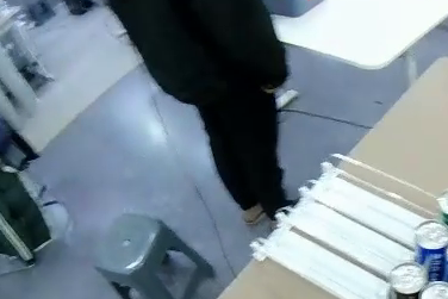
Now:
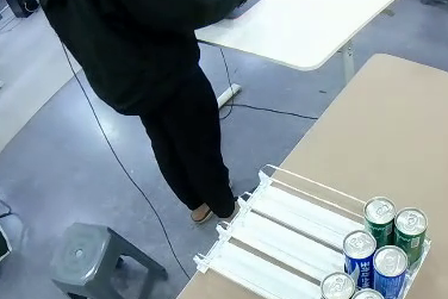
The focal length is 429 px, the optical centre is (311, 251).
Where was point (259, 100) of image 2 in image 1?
[315, 107]
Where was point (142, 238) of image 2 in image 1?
[190, 236]
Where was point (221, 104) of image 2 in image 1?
[278, 107]
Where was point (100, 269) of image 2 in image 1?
[148, 260]
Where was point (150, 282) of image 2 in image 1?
[196, 280]
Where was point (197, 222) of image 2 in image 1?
[248, 223]
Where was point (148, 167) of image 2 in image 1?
[200, 166]
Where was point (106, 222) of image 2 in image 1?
[156, 214]
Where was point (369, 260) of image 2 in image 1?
[442, 252]
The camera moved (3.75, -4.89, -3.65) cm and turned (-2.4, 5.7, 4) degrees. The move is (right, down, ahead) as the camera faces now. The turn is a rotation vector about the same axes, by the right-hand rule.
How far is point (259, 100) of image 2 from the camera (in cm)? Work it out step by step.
Same point in image 1: (315, 107)
Lens distortion: too large to triangulate
Depth: about 234.9 cm
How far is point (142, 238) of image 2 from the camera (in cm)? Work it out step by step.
Same point in image 1: (190, 236)
Lens distortion: too large to triangulate
Depth: about 200.1 cm
